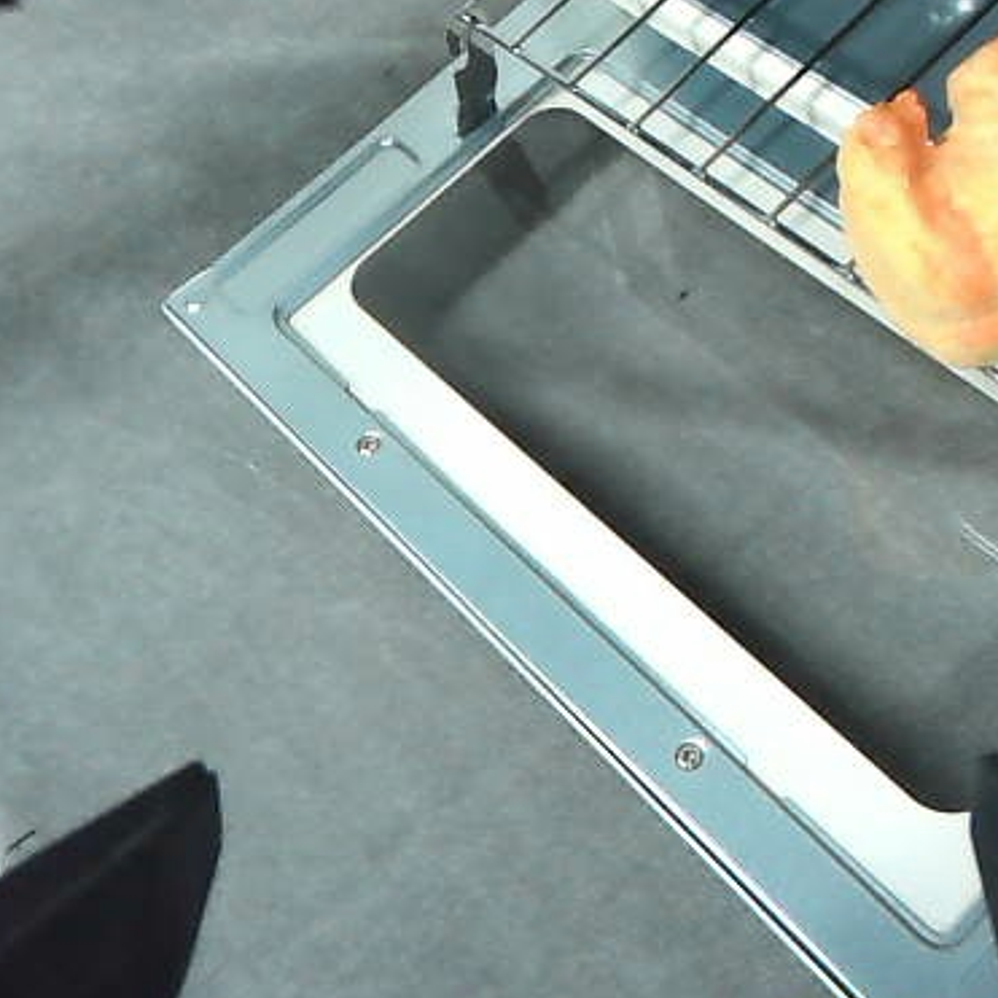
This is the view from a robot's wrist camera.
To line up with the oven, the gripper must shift right.
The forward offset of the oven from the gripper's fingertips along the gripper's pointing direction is 198 mm.
